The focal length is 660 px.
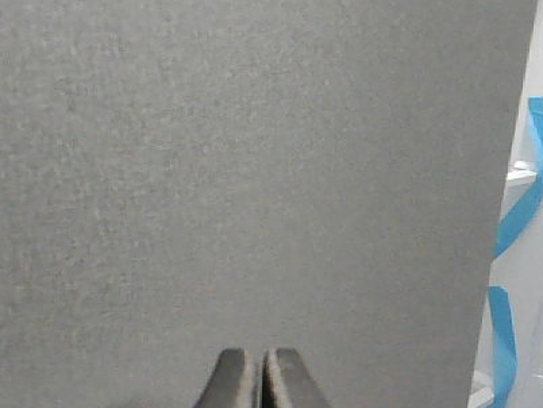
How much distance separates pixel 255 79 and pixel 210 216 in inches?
1.51

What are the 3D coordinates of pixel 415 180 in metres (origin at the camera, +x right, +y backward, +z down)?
(0.059, -0.273, -0.010)

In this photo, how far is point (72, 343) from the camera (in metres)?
0.141

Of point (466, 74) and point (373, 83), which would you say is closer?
point (373, 83)

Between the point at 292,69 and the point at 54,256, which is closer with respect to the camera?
the point at 54,256

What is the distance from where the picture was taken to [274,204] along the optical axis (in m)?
0.196

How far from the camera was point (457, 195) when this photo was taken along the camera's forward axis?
0.307 m

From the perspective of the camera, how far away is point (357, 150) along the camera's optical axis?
0.231m

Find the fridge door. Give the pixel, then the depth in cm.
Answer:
(166, 142), 15.2 cm

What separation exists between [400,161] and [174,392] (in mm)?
130

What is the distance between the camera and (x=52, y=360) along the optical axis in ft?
0.450

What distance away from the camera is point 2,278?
0.122 meters

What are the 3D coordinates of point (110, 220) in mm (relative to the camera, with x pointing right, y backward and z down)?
(-35, -142, 4)

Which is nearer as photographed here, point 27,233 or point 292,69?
point 27,233

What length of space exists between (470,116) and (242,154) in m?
0.157

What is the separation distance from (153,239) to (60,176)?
3.3 centimetres

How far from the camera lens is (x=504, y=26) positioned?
304 mm

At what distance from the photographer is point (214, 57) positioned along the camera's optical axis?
0.159m
